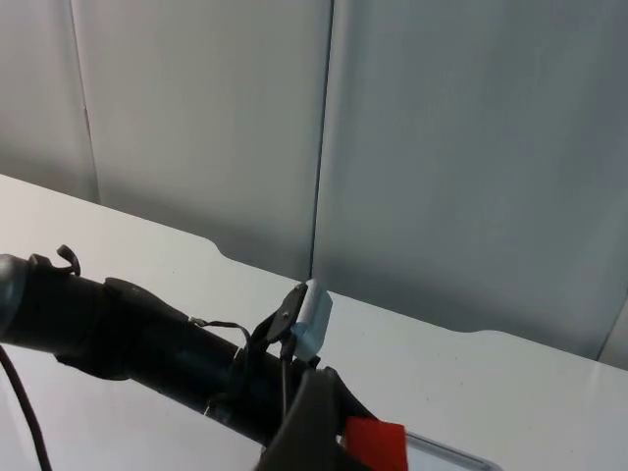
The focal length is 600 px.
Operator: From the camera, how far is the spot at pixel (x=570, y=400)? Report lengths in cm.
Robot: 66.8 centimeters from the camera.
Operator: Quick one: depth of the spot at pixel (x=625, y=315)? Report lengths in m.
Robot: Maybe 0.709 meters.
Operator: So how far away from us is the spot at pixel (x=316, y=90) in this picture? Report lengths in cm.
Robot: Estimated at 72.9 centimeters.
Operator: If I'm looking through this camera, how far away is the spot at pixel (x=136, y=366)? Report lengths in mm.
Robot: It's roughly 413 millimeters from the lens.
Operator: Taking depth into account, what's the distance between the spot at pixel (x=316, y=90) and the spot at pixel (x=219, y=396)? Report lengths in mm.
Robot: Approximately 438 millimeters.
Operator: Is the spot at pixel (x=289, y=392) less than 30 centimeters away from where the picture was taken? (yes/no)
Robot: No
